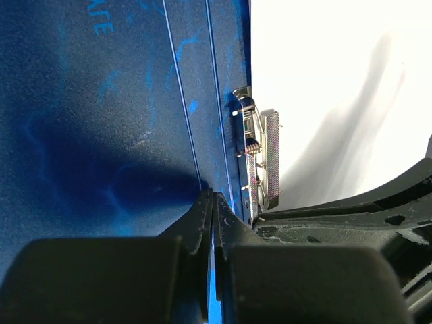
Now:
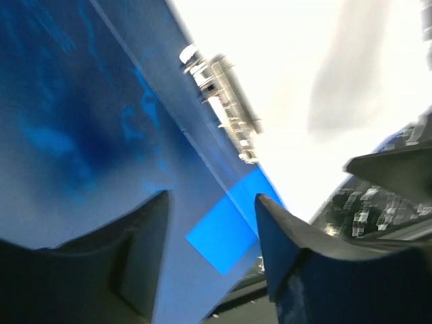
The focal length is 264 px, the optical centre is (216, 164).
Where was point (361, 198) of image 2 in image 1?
hidden
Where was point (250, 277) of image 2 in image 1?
out of view
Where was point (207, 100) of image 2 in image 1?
moved
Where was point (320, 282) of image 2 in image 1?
on the gripper
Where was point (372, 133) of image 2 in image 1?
hidden
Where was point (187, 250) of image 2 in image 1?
out of view
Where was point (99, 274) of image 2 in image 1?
on the gripper
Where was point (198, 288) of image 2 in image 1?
out of view
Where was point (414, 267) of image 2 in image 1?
on the gripper
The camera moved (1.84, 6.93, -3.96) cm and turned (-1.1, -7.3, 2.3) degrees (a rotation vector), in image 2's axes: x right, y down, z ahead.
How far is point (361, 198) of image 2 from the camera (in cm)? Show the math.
Same point in image 1: hidden, so can't triangulate
Depth by eye: about 34.0 cm
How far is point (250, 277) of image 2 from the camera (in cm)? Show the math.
Same point in image 1: out of view, so can't triangulate
Depth by eye: about 30.4 cm
